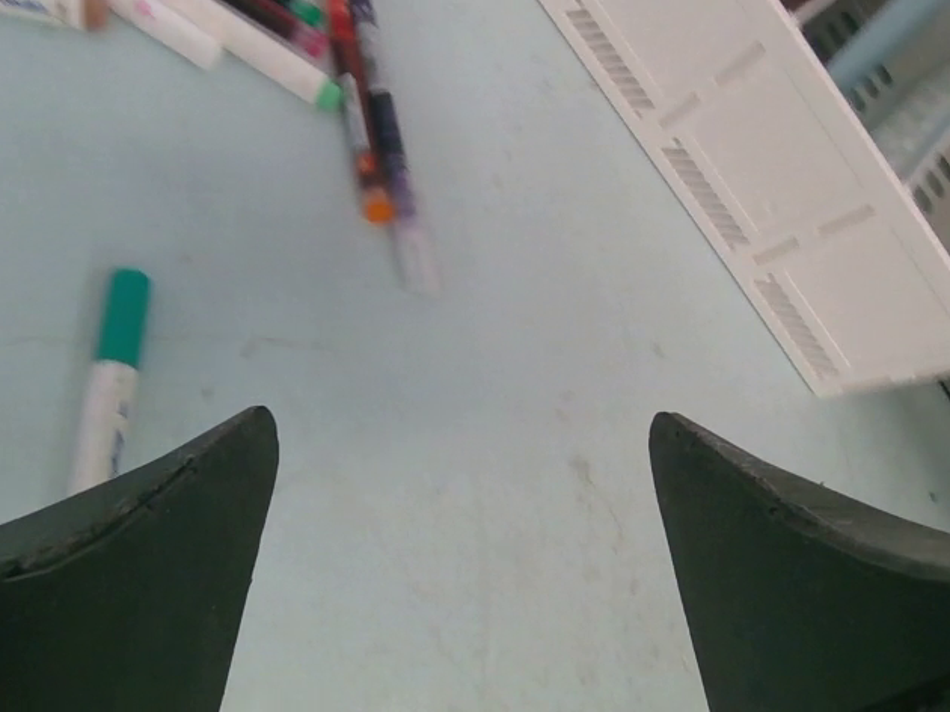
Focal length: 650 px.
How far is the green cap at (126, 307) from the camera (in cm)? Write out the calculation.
Real size ≈ 3.0 cm
Edges: (117, 361), (133, 269)
Apparent size = sqrt((133 - 117)^2 + (361 - 269)^2) = 93 px
Depth = focal length * real size / apparent size = 650 * 3.0 / 93 = 21.0 cm
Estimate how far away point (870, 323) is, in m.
0.29
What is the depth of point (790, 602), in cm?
8.6
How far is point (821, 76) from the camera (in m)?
0.25
